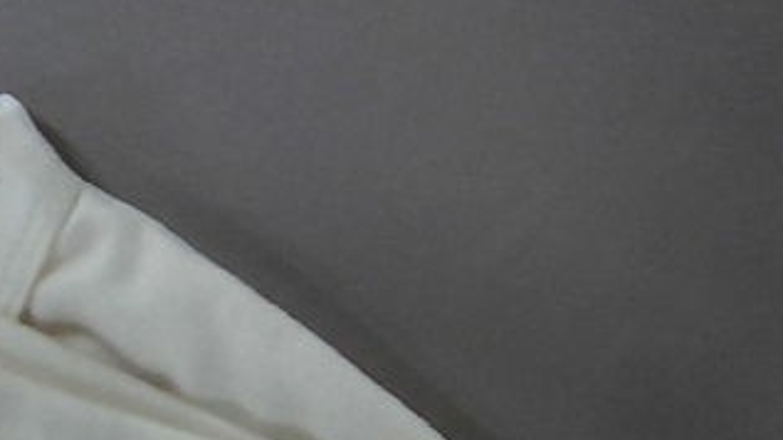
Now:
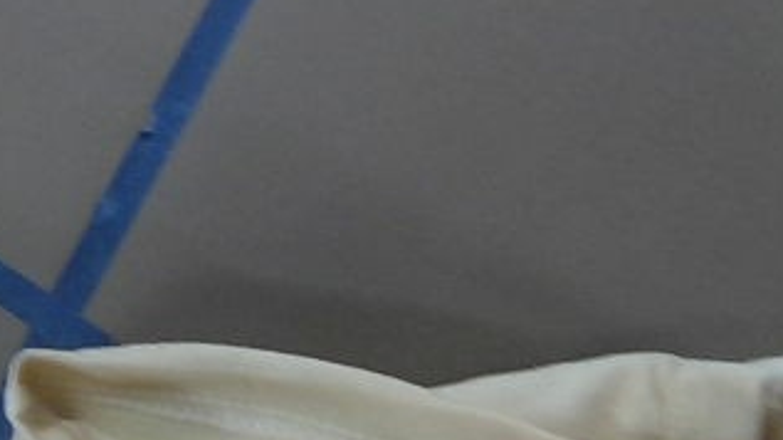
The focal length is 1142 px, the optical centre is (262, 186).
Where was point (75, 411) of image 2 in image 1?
out of view
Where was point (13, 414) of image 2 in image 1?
out of view
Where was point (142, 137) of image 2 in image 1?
out of view
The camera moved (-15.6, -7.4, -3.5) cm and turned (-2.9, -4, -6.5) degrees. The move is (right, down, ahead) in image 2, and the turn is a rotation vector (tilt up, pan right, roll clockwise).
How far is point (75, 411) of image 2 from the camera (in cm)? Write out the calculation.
Match in image 1: out of view, so can't triangulate
Depth by eye ≈ 25.2 cm
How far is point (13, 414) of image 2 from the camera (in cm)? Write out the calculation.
Match in image 1: out of view, so can't triangulate
Depth by eye ≈ 25.3 cm
